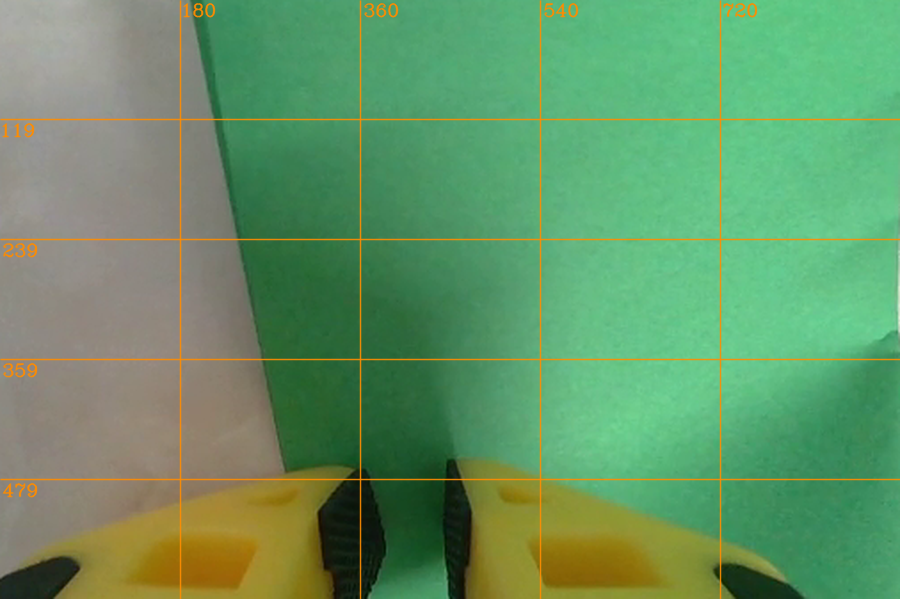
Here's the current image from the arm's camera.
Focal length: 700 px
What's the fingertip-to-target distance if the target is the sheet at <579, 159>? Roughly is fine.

About 5 cm

